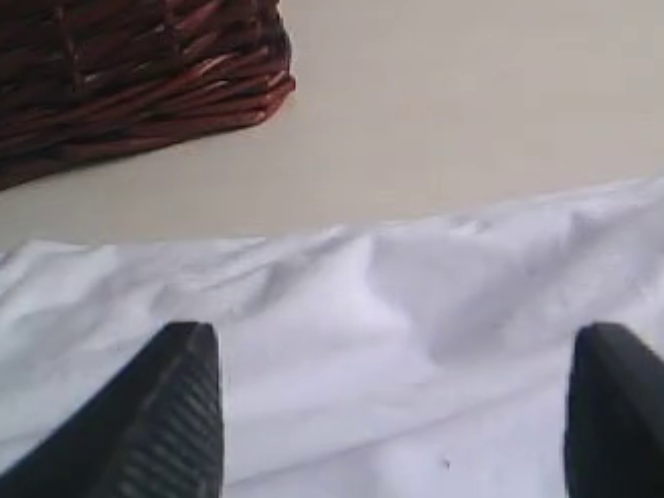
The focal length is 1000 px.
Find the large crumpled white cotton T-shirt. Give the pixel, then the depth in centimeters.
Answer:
[456,318], 37.1 centimeters

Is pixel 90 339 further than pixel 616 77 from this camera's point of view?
No

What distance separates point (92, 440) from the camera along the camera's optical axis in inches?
3.61

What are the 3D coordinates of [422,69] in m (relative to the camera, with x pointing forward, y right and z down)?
(0.501, 0.046, -0.091)

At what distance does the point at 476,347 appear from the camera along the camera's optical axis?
0.360 m

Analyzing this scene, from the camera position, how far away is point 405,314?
1.235ft

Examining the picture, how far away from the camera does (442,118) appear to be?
46.7 cm

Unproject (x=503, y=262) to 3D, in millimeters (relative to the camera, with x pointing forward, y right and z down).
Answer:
(389, 66, 5)

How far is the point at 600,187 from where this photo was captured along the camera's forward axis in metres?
0.413

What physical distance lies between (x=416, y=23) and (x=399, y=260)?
7.43 inches

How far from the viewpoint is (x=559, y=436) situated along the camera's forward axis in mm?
328

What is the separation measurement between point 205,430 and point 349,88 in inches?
15.74

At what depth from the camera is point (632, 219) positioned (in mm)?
395

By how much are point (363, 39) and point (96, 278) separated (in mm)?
214

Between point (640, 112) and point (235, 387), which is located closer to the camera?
point (235, 387)

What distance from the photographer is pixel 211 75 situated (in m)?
0.469

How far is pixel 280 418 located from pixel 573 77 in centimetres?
22.9

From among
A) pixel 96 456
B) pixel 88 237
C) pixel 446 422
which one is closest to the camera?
pixel 96 456
